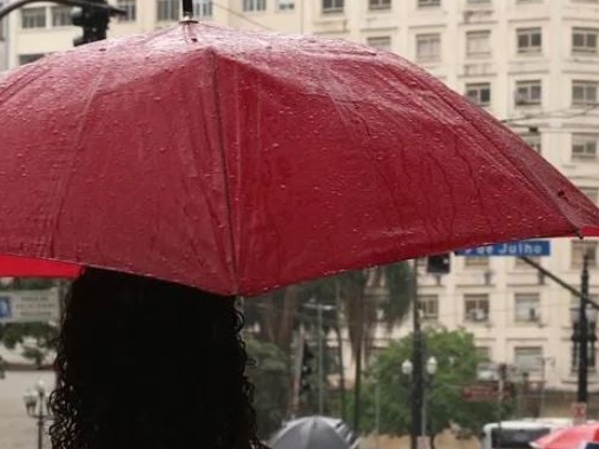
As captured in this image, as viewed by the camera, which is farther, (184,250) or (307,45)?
(307,45)

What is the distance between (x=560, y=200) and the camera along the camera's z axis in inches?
166

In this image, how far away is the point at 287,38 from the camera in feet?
13.6

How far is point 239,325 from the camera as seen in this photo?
349 cm

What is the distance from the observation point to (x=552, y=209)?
13.4 ft

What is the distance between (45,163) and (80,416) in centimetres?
60

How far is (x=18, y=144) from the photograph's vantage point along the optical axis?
3.81 meters

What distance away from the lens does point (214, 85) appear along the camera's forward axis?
3.75 meters

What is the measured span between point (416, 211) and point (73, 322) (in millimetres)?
739

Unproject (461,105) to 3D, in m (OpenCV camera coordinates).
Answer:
(0.30, -0.22, 4.28)

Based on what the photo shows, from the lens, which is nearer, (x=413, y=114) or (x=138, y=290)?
(x=138, y=290)

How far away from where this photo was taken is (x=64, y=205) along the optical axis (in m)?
3.66

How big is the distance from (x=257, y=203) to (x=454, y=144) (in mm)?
536

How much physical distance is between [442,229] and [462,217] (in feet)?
0.25

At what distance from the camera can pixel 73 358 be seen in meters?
3.35

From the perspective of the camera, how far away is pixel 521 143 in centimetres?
430

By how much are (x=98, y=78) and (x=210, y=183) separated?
319mm

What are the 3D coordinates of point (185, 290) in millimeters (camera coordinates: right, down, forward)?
(-172, 100, 3468)

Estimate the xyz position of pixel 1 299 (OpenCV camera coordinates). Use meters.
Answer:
(-4.86, 1.23, 37.36)

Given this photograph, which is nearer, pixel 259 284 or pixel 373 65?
pixel 259 284

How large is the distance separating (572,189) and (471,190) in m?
0.44
